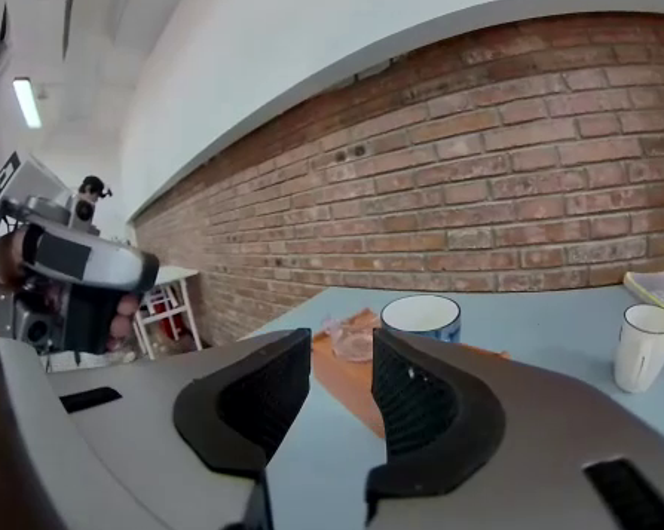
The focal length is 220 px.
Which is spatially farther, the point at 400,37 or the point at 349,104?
the point at 349,104

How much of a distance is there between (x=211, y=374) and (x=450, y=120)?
0.649 metres

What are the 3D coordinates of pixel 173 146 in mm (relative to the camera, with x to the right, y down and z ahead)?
(-1030, -719, 1131)

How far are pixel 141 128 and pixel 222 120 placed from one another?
6.061 ft

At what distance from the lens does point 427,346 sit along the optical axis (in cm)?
8.8

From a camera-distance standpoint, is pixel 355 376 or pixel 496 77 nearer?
pixel 355 376

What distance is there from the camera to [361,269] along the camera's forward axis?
0.736 metres

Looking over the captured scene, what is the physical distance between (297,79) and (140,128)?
2.380 m

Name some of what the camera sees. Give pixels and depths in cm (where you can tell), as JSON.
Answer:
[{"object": "tray", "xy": [345, 385], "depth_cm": 29.2}, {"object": "white mug", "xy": [643, 346]}, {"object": "brick wall", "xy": [519, 171], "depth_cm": 40.5}, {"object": "blue mug", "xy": [421, 319], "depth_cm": 21.3}]

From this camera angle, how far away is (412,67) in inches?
17.73

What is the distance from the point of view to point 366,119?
57.7cm

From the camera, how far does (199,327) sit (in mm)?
1891

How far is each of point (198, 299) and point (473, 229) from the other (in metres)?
1.916

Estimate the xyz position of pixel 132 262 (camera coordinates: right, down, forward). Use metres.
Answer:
(-0.114, 0.003, 0.106)

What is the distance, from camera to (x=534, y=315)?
381mm

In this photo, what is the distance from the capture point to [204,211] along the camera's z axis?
4.256ft

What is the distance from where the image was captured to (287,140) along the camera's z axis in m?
0.765

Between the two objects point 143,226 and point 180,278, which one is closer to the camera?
point 180,278
